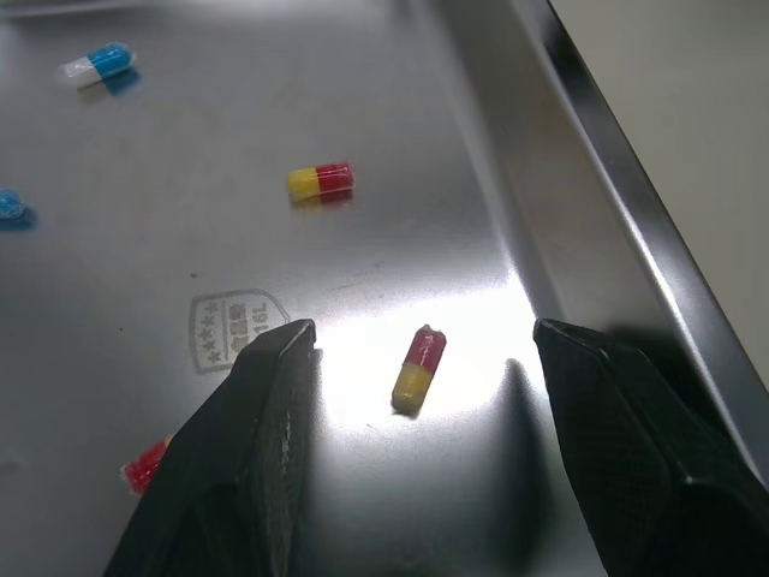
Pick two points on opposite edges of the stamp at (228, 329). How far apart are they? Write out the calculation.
True size ≈ 2.4 cm
Opposite edges: (190, 336), (288, 320)
Apparent size = sqrt((288 - 190)^2 + (336 - 320)^2) = 99 px
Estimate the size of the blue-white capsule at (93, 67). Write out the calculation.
True size ≈ 2.4 cm
Opposite edges: (64, 81), (131, 50)
Apparent size = sqrt((131 - 64)^2 + (81 - 50)^2) = 74 px
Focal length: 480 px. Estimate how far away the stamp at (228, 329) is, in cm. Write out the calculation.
Depth = focal length * true size / apparent size = 480 * 2.4 / 99 = 11.6 cm
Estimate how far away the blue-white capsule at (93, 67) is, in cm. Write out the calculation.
Depth = focal length * true size / apparent size = 480 * 2.4 / 74 = 15.6 cm
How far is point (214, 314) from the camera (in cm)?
11.8
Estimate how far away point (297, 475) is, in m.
0.093
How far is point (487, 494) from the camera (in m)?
0.100
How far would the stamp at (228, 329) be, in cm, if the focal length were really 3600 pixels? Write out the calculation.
Depth = focal length * true size / apparent size = 3600 * 2.4 / 99 = 87.3 cm
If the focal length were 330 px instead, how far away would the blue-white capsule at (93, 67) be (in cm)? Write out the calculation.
Depth = focal length * true size / apparent size = 330 * 2.4 / 74 = 10.7 cm
